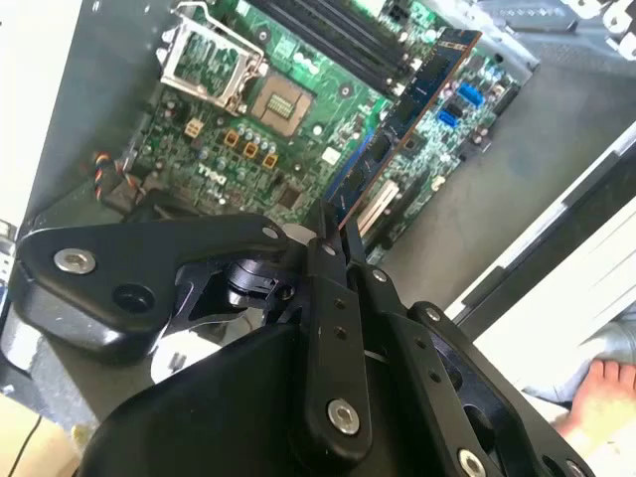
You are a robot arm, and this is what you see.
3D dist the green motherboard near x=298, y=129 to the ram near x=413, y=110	20 cm
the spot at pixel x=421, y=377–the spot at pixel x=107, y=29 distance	21 cm
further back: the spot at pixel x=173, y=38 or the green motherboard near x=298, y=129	the green motherboard near x=298, y=129
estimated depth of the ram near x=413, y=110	14 cm
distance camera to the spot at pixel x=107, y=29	19 cm
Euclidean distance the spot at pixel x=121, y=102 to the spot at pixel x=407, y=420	28 cm
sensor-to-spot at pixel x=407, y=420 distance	7 cm
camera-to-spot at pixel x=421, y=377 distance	8 cm
